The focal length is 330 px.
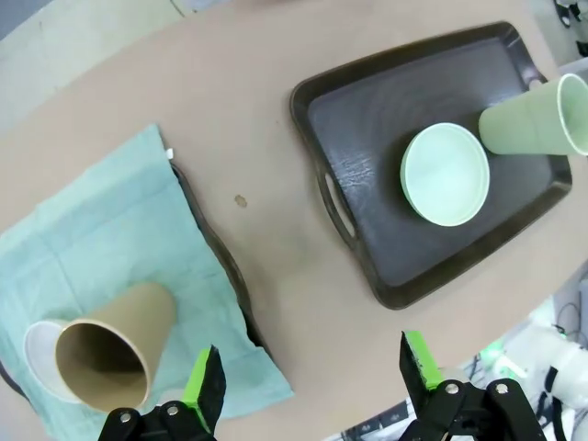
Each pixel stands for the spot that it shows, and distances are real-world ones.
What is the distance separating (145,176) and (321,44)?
25.9cm

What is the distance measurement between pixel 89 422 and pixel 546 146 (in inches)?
25.88

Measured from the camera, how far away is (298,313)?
40.0 cm

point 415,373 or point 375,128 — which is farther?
point 375,128

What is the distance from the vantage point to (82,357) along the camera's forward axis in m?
0.227

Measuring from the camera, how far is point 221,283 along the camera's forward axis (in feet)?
1.175

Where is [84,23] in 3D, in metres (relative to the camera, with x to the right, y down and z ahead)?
(-0.253, -0.253, 0.301)

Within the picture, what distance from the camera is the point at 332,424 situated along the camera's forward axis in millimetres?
434

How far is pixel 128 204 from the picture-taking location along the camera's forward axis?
32.8 centimetres

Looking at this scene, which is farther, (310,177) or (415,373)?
(310,177)

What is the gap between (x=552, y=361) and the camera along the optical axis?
0.454 m

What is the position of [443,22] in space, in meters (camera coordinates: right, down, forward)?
(0.233, -0.308, 0.396)

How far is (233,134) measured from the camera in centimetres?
35.9

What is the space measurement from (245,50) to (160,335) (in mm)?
318

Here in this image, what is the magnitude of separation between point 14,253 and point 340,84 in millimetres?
443

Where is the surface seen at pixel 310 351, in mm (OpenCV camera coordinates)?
(28, 160, 410)

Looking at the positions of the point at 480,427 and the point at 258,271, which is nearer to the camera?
the point at 480,427

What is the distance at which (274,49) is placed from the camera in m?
0.356

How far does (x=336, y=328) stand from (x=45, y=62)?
0.506 meters

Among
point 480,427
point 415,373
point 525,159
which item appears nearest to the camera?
point 480,427

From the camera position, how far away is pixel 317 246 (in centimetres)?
39.4

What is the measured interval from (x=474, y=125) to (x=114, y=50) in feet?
1.614

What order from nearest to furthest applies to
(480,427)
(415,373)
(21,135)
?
(480,427) → (415,373) → (21,135)
